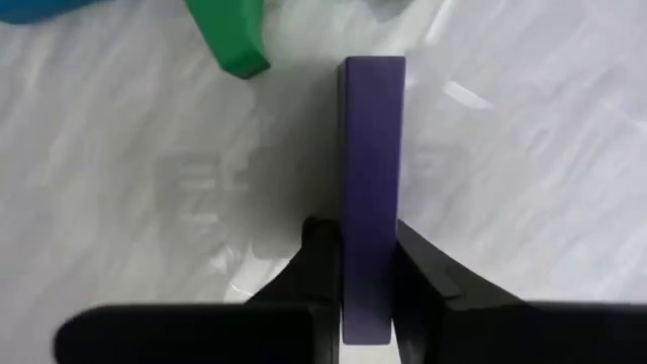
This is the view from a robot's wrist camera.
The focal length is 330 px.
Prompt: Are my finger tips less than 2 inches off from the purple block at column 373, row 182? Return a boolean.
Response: True

